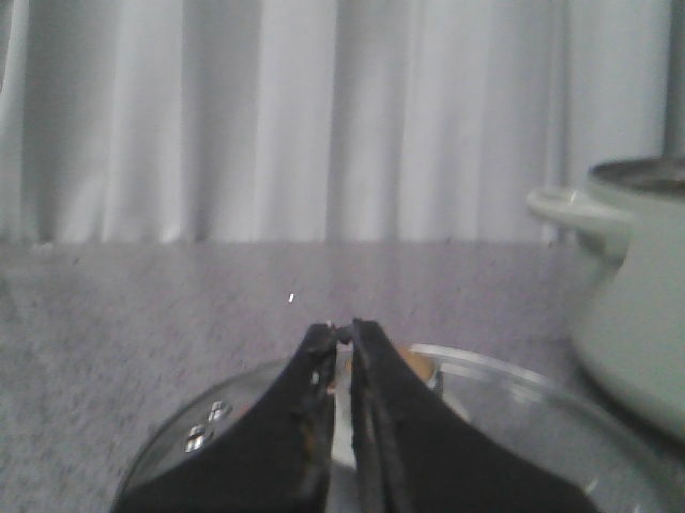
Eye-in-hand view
Input: How far into the scene is the surface at (33, 129), counting from the camera, in mm?
Output: 663mm.
Input: Which lies at the greater depth: the surface at (32, 325) or the surface at (110, 220)?
Output: The surface at (110, 220).
Input: Find the real distance, not the image one, between the surface at (557, 142) and the surface at (458, 131). Measure in mm.
Output: 123mm.
Input: Find the distance between the surface at (32, 325) and the surface at (110, 220). Measure in mm.
Output: 270mm.
Input: What is the depth value of the surface at (516, 155), in mm?
Output: 657mm.
Input: Find the distance between the surface at (458, 131) and the camera. Measure in mm.
Output: 656mm.
Input: Length of the straight line joining the surface at (516, 155) and the surface at (33, 129), in mm?
Output: 601mm.
